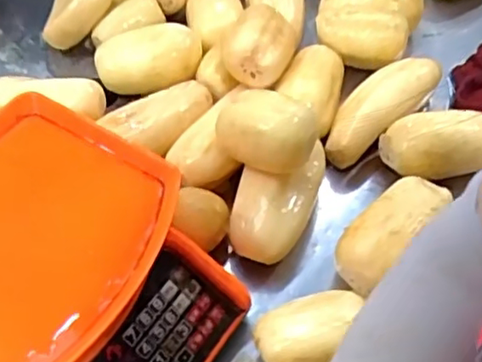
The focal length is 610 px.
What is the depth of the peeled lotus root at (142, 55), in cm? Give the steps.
Opposite edges: (97, 75), (200, 40)
Real span ≈ 13.0 cm
Span in pixels = √((200 - 97)² + (75 - 40)²) = 109 px
Distance = focal length · real span / span in pixels = 610 · 13.0 / 109 = 72.8 cm
